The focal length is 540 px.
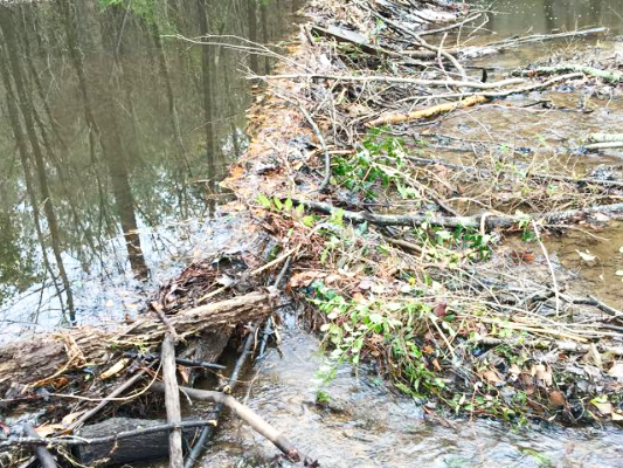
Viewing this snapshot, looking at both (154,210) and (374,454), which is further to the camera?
(154,210)

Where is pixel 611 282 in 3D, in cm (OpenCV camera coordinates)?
(255, 41, 460)

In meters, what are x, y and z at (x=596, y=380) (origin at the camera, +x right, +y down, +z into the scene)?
(1.73, 0.89, 3.28)

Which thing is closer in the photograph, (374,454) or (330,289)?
(374,454)

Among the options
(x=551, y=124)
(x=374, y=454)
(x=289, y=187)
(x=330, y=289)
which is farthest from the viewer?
(x=551, y=124)

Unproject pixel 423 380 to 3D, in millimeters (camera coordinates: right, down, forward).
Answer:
(735, 961, 3560)

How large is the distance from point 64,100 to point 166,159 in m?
3.37

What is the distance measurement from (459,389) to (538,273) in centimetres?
177

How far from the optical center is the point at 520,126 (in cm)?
793

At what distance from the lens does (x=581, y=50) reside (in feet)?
37.4

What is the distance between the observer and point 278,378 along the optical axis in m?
3.76

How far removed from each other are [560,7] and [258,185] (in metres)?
15.6

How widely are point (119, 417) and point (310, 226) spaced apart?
213 centimetres

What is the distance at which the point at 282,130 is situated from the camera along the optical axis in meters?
7.62

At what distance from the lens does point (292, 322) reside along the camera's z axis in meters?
4.33

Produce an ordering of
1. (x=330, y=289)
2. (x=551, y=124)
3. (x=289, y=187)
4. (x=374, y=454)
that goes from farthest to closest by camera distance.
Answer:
(x=551, y=124), (x=289, y=187), (x=330, y=289), (x=374, y=454)

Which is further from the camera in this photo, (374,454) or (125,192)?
(125,192)

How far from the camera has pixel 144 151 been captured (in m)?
7.59

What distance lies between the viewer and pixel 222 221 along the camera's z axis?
5.67m

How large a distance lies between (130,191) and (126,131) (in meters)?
2.05

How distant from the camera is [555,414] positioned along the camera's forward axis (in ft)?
10.6

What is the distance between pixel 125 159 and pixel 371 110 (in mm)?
3525

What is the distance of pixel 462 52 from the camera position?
1170 cm
